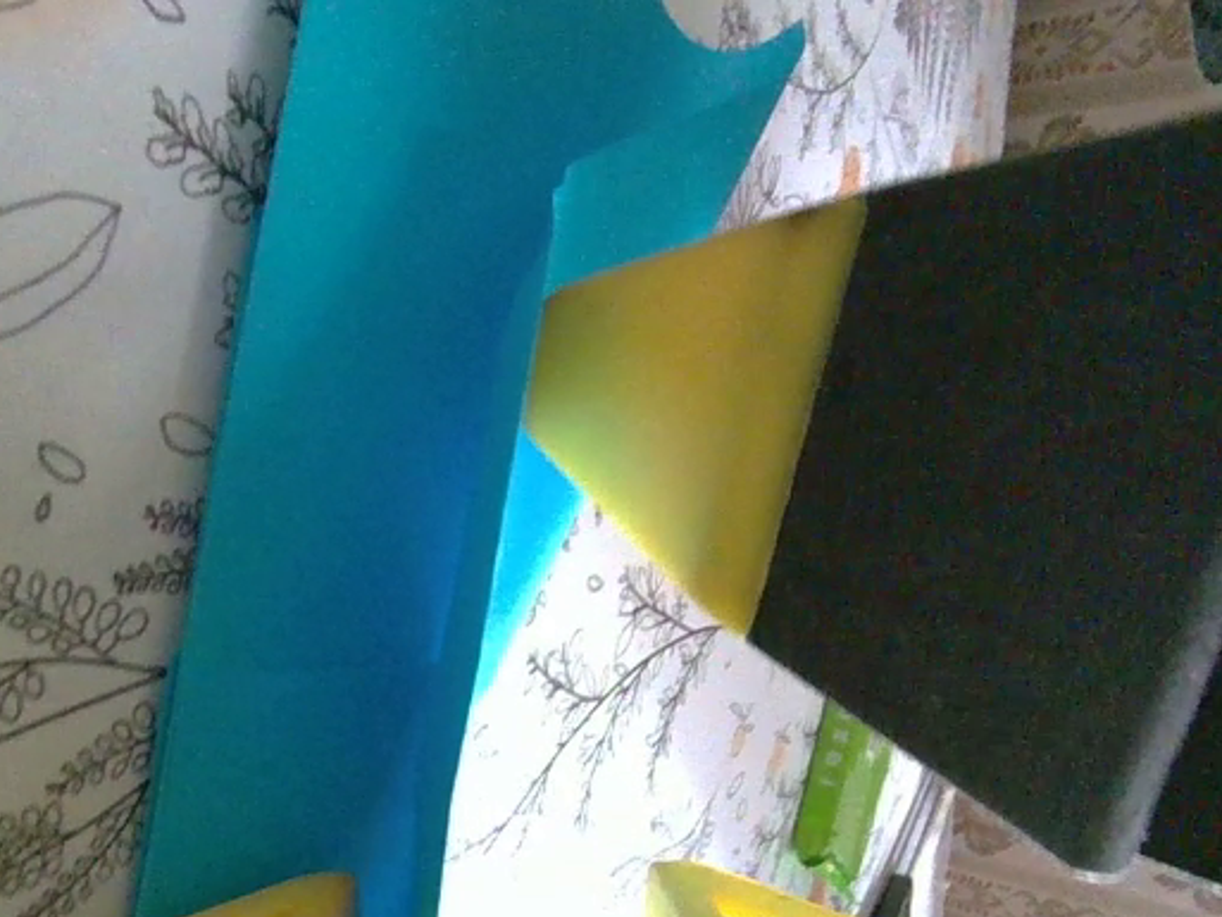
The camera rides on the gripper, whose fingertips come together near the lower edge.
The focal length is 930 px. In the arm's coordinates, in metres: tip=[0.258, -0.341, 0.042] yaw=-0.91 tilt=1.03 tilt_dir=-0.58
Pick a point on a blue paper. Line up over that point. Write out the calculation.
Blue paper: at (444, 120)
Spot straight below the gripper: (339, 859)
Offset right in the image ≈ 0.018 m
Offset up in the image ≈ 0.082 m
Image right, in the arm's axes = (cos(yaw), sin(yaw)) = (cos(-0.91), sin(-0.91)) = (0.614, -0.790)
Image up, in the arm's axes = (-sin(yaw), cos(yaw)) = (0.790, 0.614)
Move = offset right × image right + offset up × image up = 0.018 × (0.614, -0.790) + 0.082 × (0.790, 0.614) = (0.076, 0.036) m
Target = tip + move = (0.258, -0.341) + (0.076, 0.036) = (0.334, -0.305) m
Length of the move = √(0.076² + 0.036²) = 0.084 m
Already lined up (within 0.02 m)? 0.084 ≥ 0.02, so no
